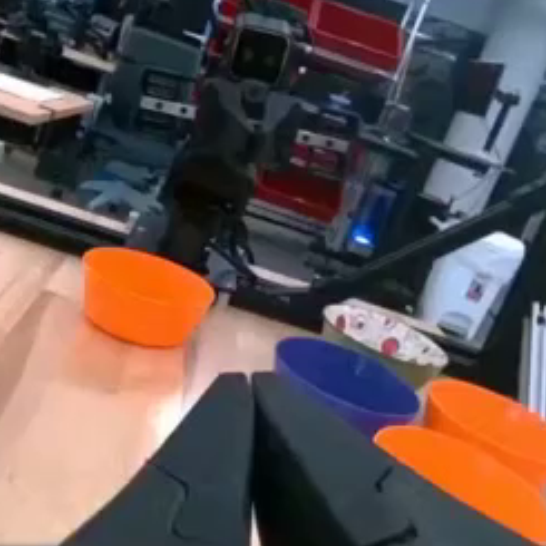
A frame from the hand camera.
Does the orange bowl at (145,313) measure wider than 5 centimeters?
a: No b: Yes
-> b: Yes
From the camera's view, does the blue mini bowl at (344,377) sit to the right or to the left of the orange bowl at (145,313)?
a: right b: left
-> a: right
